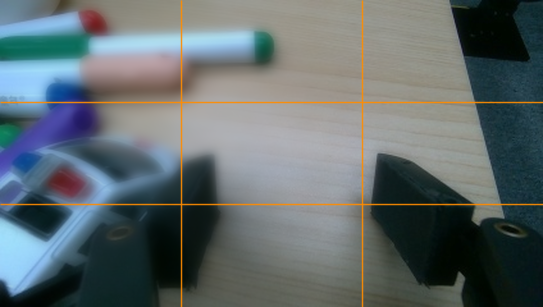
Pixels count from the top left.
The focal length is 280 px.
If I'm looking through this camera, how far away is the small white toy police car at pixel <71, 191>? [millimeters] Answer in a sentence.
It's about 77 millimetres away.
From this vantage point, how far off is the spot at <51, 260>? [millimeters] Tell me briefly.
About 71 millimetres.
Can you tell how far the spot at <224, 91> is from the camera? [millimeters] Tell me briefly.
Around 139 millimetres.
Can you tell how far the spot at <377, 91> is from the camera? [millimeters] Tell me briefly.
Maybe 139 millimetres.
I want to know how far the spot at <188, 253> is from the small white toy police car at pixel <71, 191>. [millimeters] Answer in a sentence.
I get 42 millimetres.
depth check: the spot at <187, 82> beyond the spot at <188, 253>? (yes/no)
Yes.
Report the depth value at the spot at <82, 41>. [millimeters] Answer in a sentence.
I'd estimate 137 millimetres.
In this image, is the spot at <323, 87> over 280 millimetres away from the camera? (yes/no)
No.
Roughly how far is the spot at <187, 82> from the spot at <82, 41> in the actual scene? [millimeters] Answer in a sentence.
I get 55 millimetres.
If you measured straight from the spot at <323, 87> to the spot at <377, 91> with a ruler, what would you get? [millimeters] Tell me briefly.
Estimated: 27 millimetres.
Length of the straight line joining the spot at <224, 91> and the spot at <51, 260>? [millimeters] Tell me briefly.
Close to 96 millimetres.
